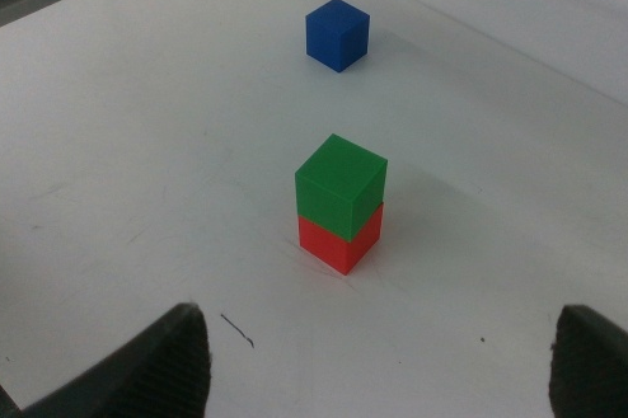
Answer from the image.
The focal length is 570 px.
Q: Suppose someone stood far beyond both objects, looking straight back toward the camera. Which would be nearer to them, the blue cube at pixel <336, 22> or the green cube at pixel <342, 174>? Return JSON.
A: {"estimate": "the blue cube"}
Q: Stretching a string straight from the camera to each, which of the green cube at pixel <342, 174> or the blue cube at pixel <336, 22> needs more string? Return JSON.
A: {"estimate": "the blue cube"}
